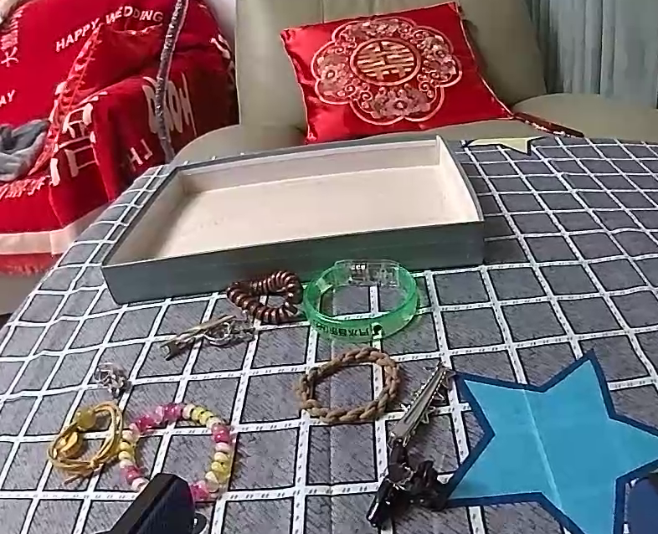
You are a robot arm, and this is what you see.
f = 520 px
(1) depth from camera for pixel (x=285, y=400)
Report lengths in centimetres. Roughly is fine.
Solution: 28 cm
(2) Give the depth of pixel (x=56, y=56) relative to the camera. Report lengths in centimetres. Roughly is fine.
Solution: 147 cm
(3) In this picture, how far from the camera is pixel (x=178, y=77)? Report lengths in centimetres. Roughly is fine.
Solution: 130 cm
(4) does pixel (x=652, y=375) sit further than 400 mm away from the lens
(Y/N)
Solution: N
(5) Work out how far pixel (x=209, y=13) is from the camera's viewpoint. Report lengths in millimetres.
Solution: 1560 mm
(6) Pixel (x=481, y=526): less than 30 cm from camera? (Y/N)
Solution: Y
